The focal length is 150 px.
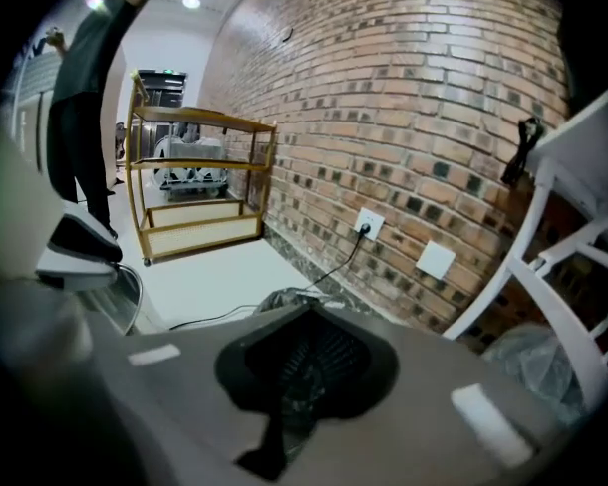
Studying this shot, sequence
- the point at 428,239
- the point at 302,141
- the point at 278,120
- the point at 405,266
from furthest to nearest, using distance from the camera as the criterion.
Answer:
the point at 278,120 → the point at 302,141 → the point at 405,266 → the point at 428,239

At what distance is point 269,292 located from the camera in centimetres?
64.4

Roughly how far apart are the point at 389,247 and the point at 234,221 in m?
0.75

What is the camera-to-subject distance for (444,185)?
298mm

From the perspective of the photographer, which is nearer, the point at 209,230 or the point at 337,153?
the point at 337,153

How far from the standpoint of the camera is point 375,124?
381 millimetres

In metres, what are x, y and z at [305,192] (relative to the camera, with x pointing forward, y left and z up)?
(0.672, -0.006, 0.233)

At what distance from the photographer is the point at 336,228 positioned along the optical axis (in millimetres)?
593

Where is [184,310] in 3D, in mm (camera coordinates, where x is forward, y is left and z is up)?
(457, 440, -253)

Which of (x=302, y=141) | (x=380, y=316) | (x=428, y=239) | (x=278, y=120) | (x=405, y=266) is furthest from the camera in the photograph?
(x=278, y=120)

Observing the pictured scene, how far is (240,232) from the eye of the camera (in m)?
0.85

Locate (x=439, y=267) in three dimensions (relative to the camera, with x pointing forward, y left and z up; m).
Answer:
(0.349, -0.396, -0.078)

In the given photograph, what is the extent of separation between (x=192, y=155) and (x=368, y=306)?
169.4cm

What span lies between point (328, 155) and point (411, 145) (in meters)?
0.31

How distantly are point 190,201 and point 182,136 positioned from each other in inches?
104.47

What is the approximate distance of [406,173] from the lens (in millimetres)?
364

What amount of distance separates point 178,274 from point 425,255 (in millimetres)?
962

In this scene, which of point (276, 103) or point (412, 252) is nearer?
point (412, 252)

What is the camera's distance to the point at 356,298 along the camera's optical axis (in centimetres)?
57.2

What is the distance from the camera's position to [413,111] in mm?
286

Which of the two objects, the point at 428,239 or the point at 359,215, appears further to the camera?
the point at 359,215

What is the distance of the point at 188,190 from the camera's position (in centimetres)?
132.9

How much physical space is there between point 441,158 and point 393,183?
15.9 cm
